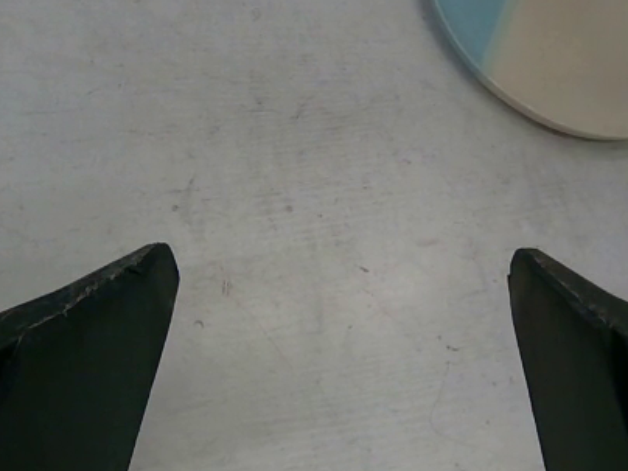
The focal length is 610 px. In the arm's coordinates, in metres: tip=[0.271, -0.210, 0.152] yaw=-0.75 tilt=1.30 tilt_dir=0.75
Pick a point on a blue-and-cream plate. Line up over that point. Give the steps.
Blue-and-cream plate: pixel (593, 31)
Spot straight below the gripper: (266, 348)
Gap right in the picture ≈ 0.188 m
Gap up in the picture ≈ 0.201 m
Picture right, in the arm's axes = (cos(yaw), sin(yaw)) = (cos(-0.75), sin(-0.75)) = (0.732, -0.682)
Picture up, in the arm's axes = (-sin(yaw), cos(yaw)) = (0.682, 0.732)
Move = gap right × picture right + gap up × picture up = 0.188 × (0.732, -0.682) + 0.201 × (0.682, 0.732) = (0.275, 0.019) m
Target = tip + move = (0.271, -0.210) + (0.275, 0.019) = (0.546, -0.191) m
Distance to move = √(0.275² + 0.019²) = 0.276 m
Lined up already (within 0.02 m)? 0.276 ≥ 0.02, so no
